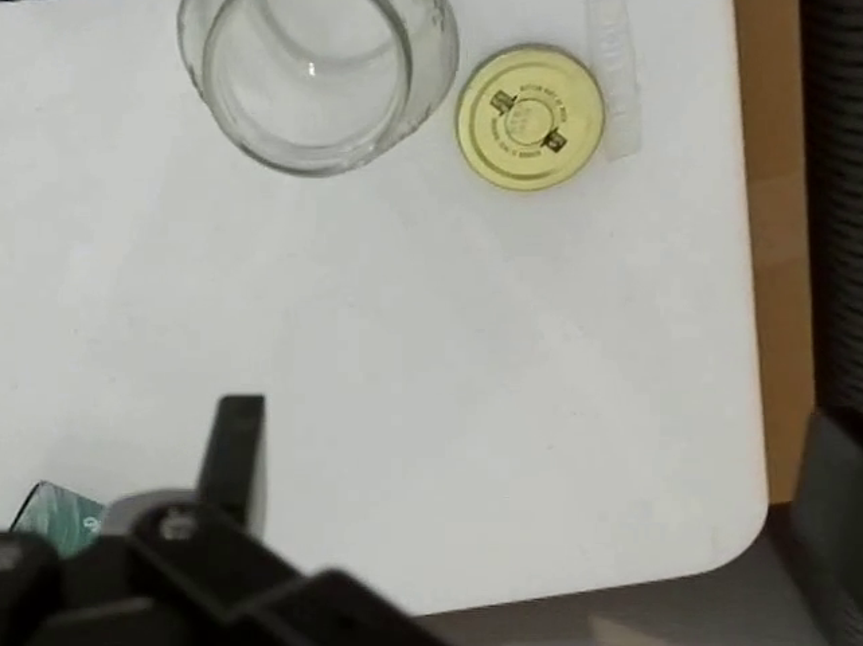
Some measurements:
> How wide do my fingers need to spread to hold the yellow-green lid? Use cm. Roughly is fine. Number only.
7
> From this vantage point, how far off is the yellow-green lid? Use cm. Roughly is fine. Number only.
45
